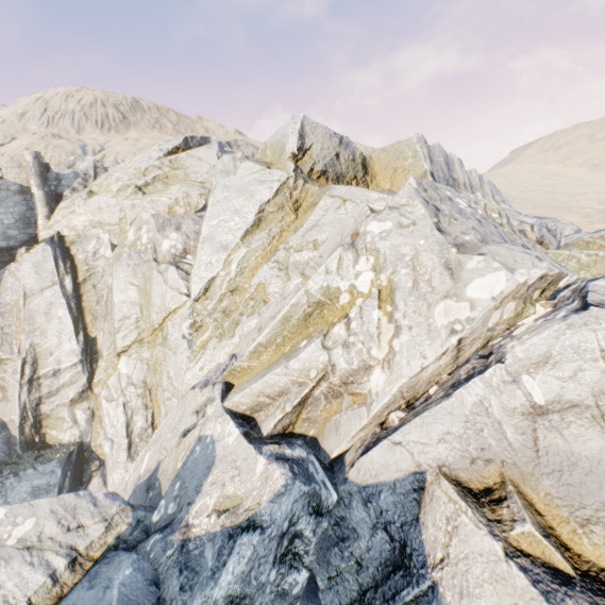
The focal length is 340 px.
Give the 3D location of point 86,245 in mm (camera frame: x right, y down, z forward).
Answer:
(-14532, -3897, 22152)

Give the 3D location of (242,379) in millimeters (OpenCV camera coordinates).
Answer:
(-1811, 2281, 10297)

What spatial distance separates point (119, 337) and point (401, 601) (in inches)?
654

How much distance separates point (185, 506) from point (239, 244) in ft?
35.6

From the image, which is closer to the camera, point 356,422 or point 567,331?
point 567,331

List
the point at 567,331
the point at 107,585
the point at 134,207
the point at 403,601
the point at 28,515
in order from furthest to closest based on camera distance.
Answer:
1. the point at 134,207
2. the point at 28,515
3. the point at 107,585
4. the point at 567,331
5. the point at 403,601

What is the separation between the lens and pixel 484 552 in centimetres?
455

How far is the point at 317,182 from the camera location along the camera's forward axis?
1656 centimetres

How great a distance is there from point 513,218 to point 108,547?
17.7 m

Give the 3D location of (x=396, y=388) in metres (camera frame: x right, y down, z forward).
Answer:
(1.74, 1.59, 6.52)

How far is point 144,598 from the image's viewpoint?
5.79 m

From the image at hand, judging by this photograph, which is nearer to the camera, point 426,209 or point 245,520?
point 245,520

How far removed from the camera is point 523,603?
396 cm

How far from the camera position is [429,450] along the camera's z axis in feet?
19.7

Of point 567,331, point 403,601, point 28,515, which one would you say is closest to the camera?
point 403,601

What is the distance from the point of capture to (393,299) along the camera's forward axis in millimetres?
7658

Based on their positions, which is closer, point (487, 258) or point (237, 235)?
point (487, 258)

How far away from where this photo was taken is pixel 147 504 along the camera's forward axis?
31.2 ft

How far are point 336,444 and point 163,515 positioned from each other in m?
4.11

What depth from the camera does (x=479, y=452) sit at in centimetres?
563

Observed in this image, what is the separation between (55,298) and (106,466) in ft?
35.4

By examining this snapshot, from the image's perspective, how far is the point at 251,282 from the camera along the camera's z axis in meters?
14.7

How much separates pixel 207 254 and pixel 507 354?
1289 centimetres
